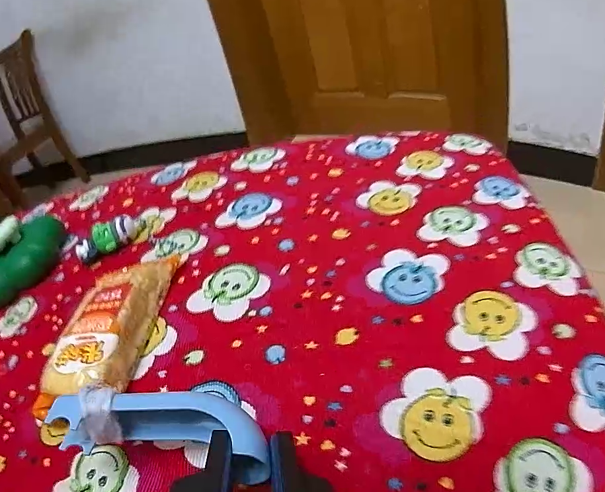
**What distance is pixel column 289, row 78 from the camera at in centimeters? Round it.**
161 centimetres

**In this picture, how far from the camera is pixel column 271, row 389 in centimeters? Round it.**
15 centimetres

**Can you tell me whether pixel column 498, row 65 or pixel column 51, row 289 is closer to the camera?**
Pixel column 51, row 289

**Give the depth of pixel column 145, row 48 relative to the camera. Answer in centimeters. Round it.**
146 centimetres

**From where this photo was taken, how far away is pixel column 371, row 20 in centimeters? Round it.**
136 centimetres

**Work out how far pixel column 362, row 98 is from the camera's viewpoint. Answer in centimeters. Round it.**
156 centimetres

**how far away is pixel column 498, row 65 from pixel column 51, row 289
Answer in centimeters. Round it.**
134 centimetres

